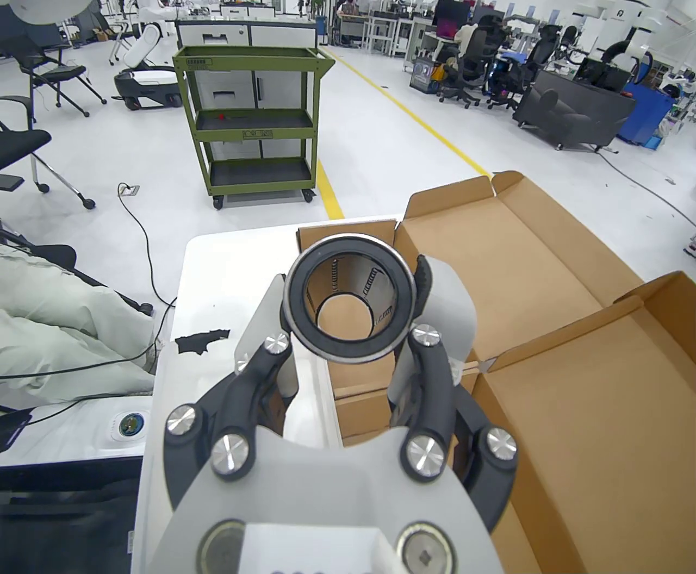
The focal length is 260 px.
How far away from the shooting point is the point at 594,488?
0.227 m

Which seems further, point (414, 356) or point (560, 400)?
point (560, 400)

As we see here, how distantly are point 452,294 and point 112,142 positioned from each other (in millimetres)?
2944

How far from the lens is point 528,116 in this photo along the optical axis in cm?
273.3

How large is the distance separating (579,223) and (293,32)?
1.624m

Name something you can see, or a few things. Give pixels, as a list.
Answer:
- steel bearing (352,297)

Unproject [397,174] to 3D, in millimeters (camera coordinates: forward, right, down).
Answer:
(1987, 442, -765)

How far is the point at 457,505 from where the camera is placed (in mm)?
49

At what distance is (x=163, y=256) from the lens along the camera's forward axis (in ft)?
4.256

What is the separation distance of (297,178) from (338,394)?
151.3 centimetres

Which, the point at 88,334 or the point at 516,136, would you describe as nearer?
the point at 88,334

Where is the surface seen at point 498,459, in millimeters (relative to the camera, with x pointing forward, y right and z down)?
(63, 41, 48)

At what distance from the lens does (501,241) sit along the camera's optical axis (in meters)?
0.452

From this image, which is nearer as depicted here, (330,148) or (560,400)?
(560,400)

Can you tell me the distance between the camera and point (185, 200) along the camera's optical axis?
1609 mm

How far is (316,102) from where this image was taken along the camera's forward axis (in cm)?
134.3

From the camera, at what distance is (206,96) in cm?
142.9

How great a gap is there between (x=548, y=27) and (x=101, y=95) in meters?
5.245
